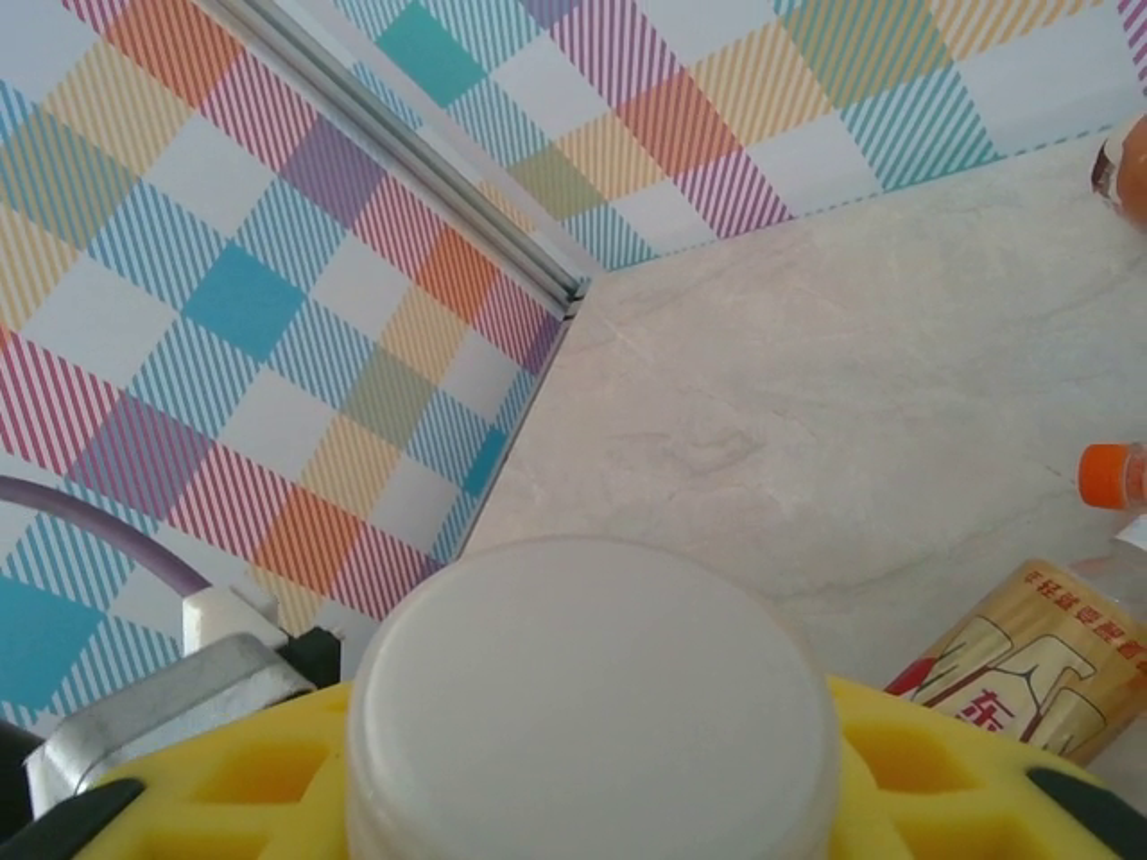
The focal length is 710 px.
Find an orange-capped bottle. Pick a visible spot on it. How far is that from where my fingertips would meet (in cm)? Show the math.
Where the fingertips would meet: pixel (576, 698), depth ~ 9.3 cm
Orange-capped bottle: pixel (1112, 473), depth ~ 30.8 cm
Ahead = object depth - fingertip depth = 30.8 - 9.3 = 21.5 cm
Right of the fingertips ~ 24.0 cm
Down from the fingertips ~ -1.7 cm
Distance = sqrt(ahead**2 + right**2 + down**2) = sqrt(21.5**2 + 24.0**2 + (-1.7)**2) = 32.3 cm
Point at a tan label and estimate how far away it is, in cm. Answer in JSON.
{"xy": [1040, 654], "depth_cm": 27.4}
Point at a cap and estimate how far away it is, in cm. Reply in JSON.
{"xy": [592, 681], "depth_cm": 6.0}
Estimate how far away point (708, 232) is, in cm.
71.8
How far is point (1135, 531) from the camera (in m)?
0.290
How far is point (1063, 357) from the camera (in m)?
0.394
